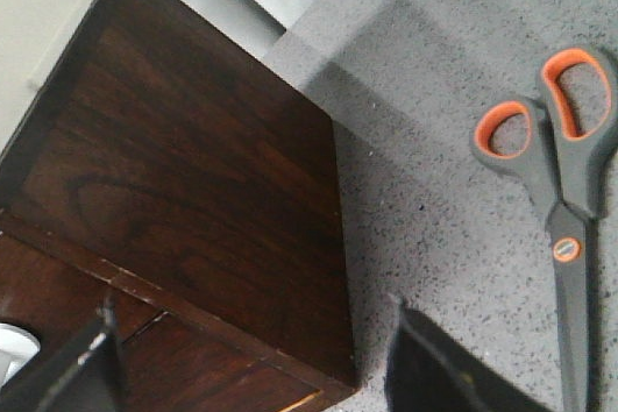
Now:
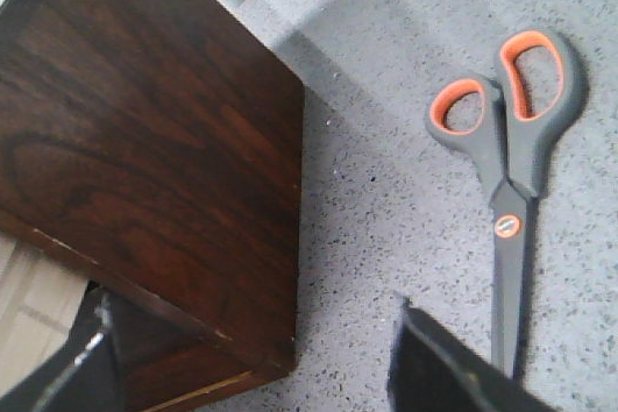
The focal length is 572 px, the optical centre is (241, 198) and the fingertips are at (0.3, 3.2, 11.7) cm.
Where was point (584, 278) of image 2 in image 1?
out of view
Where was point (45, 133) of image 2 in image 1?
[104, 174]
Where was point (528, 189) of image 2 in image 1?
[585, 209]
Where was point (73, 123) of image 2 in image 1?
[127, 164]
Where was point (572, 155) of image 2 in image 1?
out of view
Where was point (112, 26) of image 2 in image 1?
[152, 77]
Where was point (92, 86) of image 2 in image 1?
[140, 131]
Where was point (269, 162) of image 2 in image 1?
[308, 191]
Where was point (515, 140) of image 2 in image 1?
[565, 160]
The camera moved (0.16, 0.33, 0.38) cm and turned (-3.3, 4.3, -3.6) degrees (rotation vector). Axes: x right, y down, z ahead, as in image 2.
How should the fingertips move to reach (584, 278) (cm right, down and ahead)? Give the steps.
Same point in image 1: out of view, so can't triangulate
Estimated depth ≈ 22.0 cm
Right of the camera = (x - centre x) × depth / focal length = (584 - 241) × 22.0 / 572 = 13.2 cm
Down from the camera = (y - centre y) × depth / focal length = (278 - 198) × 22.0 / 572 = 3.1 cm
Offset = (right, down, depth) - fingertips = (13.2, 3.1, 22.0) - (0.3, 3.2, 11.7) = (12.9, -0.1, 10.3) cm
Would closing now pinch that exact spot? no
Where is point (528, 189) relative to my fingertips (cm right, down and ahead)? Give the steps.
Same point in image 1: (585, 209)
Lens distortion: small
With the camera's turn undone = (585, 209) rotated by (3.3, -4.3, 3.6) degrees = (529, 196)
Shift in y = 196 - 189 = 7 px, too small to triangulate
Estimated depth ≈ 25.0 cm
Right of the camera = (x - centre x) × depth / focal length = (528 - 241) × 25.0 / 572 = 12.5 cm
Down from the camera = (y - centre y) × depth / focal length = (189 - 198) × 25.0 / 572 = -0.4 cm
Offset = (right, down, depth) - fingertips = (12.5, -0.4, 25.0) - (0.3, 3.2, 11.7) = (12.2, -3.6, 13.3) cm
Would closing now pinch that exact spot? no
